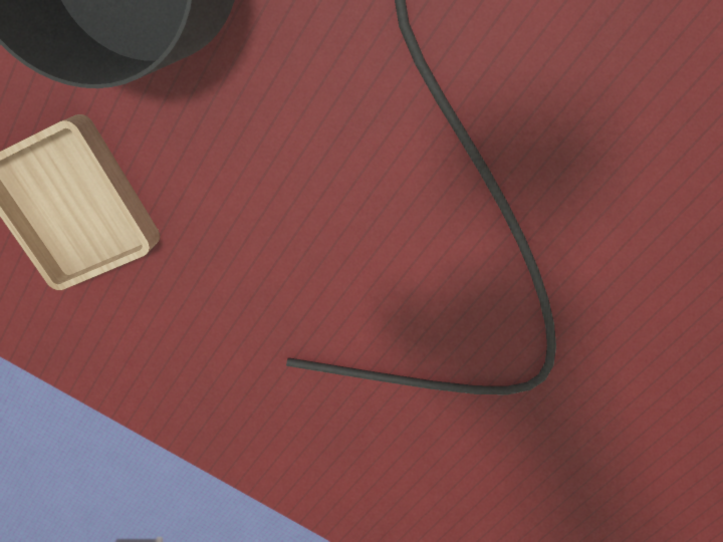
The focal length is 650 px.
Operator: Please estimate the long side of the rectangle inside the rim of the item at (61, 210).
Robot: about 7.7 cm
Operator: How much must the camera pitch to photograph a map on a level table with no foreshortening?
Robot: about 26 degrees
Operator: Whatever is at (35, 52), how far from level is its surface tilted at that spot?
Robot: about 89 degrees
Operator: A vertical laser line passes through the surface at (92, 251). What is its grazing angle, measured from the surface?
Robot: about 90 degrees
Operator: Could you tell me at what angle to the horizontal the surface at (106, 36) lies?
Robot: about 0 degrees
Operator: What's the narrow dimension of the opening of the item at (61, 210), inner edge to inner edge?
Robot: about 6.6 cm
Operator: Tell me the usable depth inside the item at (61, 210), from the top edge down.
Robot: about 1.3 cm
